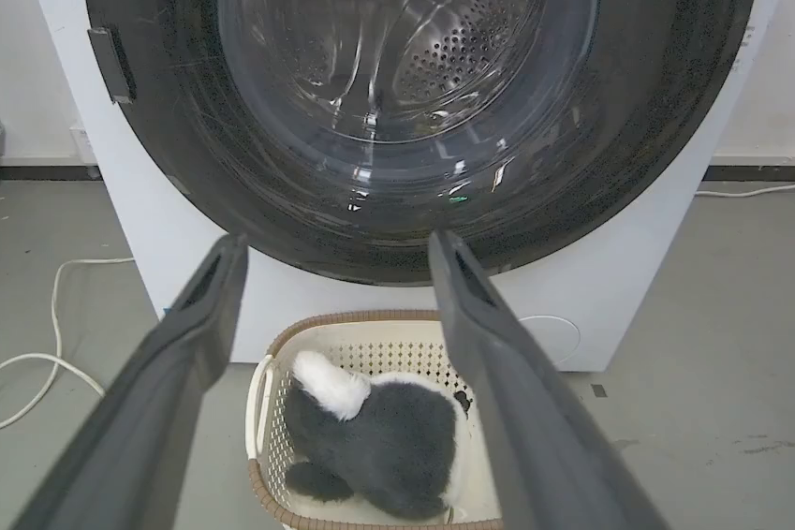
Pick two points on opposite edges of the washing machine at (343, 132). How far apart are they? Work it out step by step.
Real size ≈ 59.7 cm
Endpoints: (87, 132), (720, 132)
Apparent size = 720 − 87 = 633 px
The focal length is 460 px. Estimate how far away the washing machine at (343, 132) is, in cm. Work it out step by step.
Depth = focal length × real size ÷ apparent size = 460 × 59.7 ÷ 633 = 43.4 cm
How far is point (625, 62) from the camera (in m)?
0.341
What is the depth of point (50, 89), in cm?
99.7
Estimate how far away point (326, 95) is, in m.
0.447
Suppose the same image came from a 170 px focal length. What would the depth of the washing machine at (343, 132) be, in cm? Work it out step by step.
Depth = focal length × real size ÷ apparent size = 170 × 59.7 ÷ 633 = 16.0 cm
